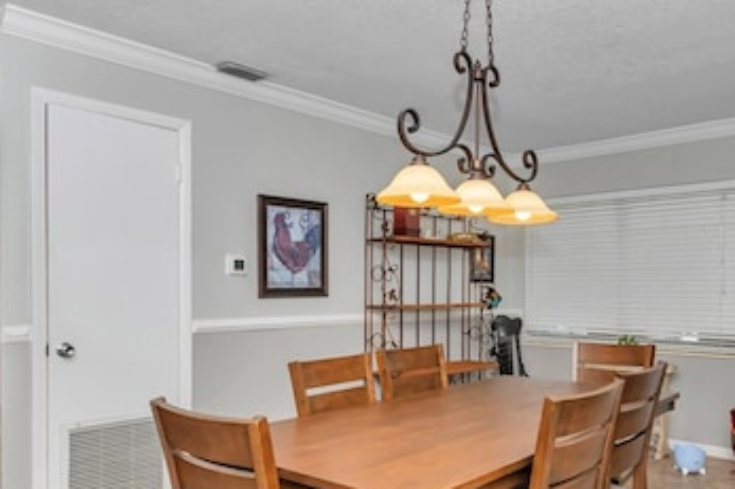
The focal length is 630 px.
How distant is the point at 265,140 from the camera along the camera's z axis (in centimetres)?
391

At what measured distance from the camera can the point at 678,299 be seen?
14.3 ft

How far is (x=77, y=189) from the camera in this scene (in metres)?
3.17

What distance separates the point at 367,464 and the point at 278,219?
2.44 meters

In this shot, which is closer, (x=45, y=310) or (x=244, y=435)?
(x=244, y=435)

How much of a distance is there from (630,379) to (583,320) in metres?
3.19

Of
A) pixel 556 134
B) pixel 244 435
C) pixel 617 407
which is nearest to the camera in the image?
pixel 244 435

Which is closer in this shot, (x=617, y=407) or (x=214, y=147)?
(x=617, y=407)

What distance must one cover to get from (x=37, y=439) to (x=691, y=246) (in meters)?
4.15

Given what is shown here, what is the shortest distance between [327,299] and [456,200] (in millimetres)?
1991

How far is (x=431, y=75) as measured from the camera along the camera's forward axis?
3.53 m

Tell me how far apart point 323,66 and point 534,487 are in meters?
2.61

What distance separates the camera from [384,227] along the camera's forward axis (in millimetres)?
4291

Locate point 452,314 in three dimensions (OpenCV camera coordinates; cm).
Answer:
(69, 57, 498)

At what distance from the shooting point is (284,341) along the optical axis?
12.8 feet

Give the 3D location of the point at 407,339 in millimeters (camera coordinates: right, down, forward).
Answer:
(313, 711, 4618)

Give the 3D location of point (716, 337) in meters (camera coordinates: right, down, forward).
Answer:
(2.51, 0.66, 4.14)

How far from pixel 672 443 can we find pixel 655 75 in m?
2.55

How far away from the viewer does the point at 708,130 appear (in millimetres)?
4188

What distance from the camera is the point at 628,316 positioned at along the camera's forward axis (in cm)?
465

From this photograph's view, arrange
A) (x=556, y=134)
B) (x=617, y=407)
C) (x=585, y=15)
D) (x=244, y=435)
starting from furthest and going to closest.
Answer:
1. (x=556, y=134)
2. (x=585, y=15)
3. (x=617, y=407)
4. (x=244, y=435)

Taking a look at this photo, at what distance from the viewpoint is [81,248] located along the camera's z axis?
10.4ft

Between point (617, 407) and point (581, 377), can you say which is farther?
point (581, 377)
